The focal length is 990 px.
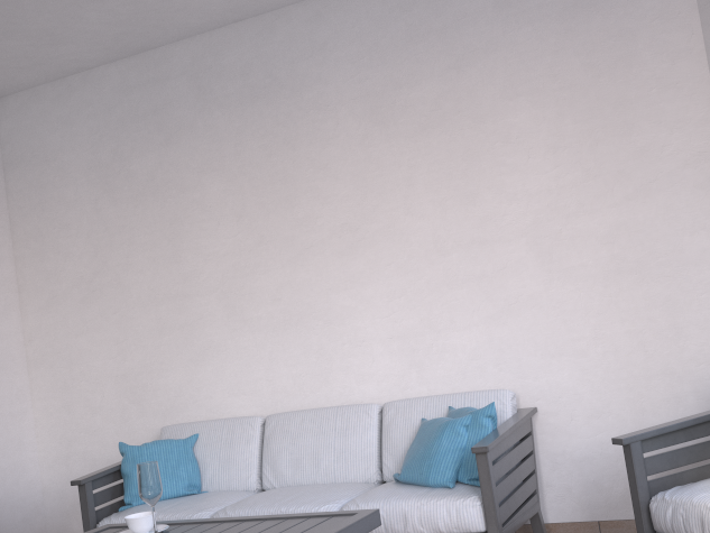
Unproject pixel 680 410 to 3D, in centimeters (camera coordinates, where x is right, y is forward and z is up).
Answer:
(145, 450, -64)

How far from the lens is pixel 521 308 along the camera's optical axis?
4798mm

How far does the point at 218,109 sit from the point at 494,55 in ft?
5.20

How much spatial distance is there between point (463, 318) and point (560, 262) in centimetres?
55

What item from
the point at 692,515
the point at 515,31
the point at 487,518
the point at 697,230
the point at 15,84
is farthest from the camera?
the point at 15,84

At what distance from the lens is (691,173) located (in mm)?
4474

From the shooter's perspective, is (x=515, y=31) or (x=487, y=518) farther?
(x=515, y=31)

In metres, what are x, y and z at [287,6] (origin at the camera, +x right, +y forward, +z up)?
(-0.36, 5.32, 1.40)

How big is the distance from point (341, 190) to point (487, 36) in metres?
1.07

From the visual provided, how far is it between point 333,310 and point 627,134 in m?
1.71

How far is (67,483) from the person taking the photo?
19.6 ft

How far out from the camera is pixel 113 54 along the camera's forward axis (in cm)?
567

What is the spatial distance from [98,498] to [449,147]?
8.19 feet

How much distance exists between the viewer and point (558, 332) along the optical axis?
472 centimetres

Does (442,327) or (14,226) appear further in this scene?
(14,226)

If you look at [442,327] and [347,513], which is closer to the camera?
[347,513]

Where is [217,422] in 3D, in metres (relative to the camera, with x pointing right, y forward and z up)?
(-0.74, 5.29, -0.83)

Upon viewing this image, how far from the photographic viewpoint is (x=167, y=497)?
16.5ft

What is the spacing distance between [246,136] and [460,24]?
132cm

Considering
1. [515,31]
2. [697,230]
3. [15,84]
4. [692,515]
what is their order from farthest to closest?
1. [15,84]
2. [515,31]
3. [697,230]
4. [692,515]

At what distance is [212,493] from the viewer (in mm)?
5057

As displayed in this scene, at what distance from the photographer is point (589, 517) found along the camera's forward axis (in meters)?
4.67

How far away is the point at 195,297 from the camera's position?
557 cm
